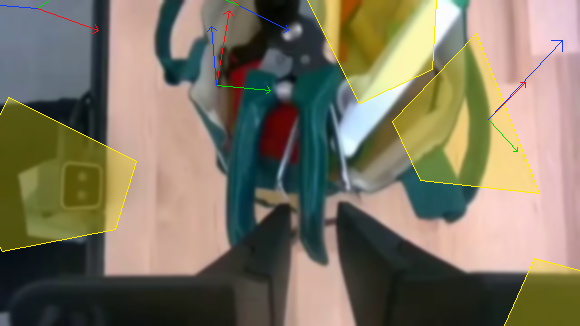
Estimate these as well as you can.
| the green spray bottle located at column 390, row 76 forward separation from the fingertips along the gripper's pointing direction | 4.4 centimetres |
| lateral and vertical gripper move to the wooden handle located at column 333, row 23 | 1.1 centimetres to the right / 7.0 centimetres up |
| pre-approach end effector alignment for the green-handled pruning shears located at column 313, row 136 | 0.0 centimetres to the left / 2.4 centimetres up |
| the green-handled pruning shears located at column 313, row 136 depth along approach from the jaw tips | 2.0 centimetres |
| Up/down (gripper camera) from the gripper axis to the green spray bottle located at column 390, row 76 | Up |
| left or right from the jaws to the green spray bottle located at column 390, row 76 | Right |
